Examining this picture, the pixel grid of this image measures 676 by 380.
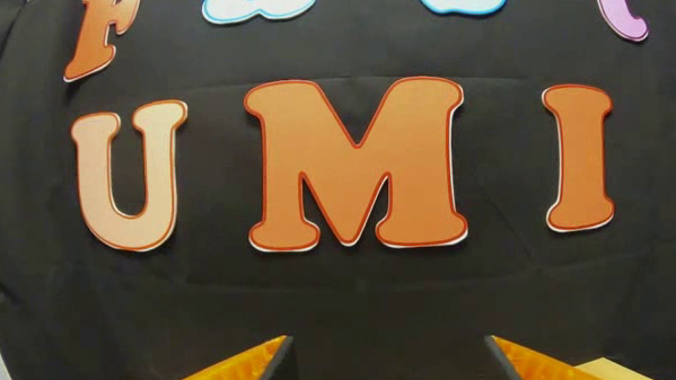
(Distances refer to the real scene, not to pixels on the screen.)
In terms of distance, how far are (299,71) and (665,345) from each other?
1.02 m

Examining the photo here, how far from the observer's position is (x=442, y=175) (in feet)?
1.87

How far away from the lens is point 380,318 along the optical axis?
1.918ft

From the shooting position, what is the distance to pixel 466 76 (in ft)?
1.89

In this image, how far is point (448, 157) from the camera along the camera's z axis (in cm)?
57.1

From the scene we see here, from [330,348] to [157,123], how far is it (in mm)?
560

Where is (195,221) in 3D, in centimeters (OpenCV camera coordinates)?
(-25.5, 6.4, 60.9)

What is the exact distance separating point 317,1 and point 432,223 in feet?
1.67

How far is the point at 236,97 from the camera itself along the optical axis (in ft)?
1.97

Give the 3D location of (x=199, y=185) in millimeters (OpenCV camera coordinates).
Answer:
(-247, -8, 608)

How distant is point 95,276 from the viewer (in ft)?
2.09

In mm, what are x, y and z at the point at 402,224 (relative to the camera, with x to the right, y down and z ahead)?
(104, 65, 577)

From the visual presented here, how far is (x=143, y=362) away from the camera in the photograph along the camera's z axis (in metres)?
0.63

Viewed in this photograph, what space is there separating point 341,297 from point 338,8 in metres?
0.59

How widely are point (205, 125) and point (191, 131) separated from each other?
31mm

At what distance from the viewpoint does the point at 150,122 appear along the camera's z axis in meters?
0.61

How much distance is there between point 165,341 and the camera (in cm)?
62.2

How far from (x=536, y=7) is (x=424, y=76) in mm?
315
